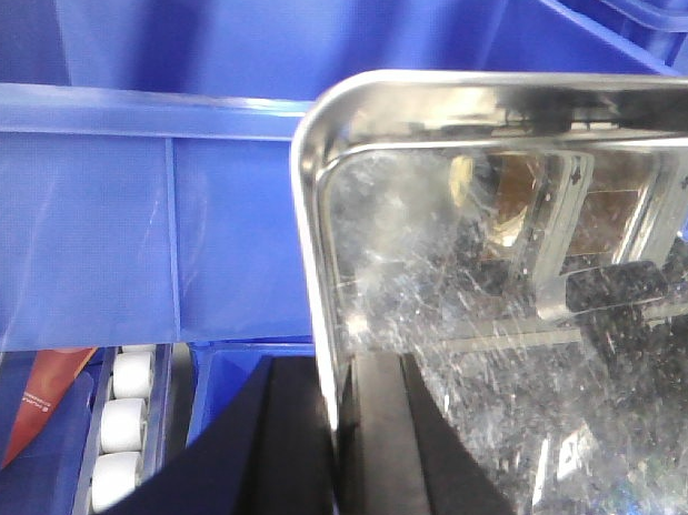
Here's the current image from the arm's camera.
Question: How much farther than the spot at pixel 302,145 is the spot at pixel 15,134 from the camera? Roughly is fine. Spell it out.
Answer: six centimetres

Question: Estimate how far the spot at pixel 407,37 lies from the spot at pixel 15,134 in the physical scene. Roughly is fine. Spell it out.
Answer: forty-six centimetres

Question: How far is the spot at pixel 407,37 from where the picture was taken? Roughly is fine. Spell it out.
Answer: fifty-nine centimetres

